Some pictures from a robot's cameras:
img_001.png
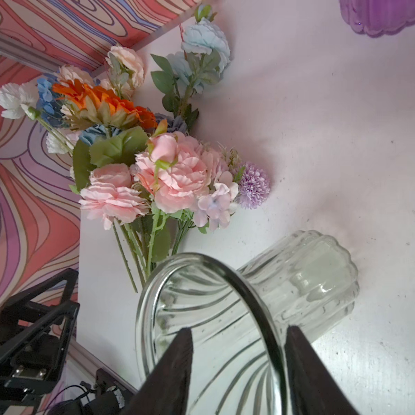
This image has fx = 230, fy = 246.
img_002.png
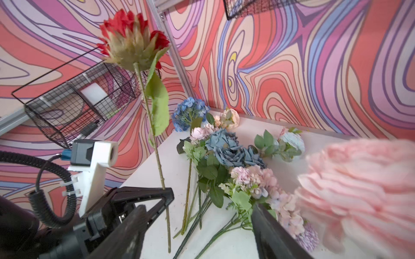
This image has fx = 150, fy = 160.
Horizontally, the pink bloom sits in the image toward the right.
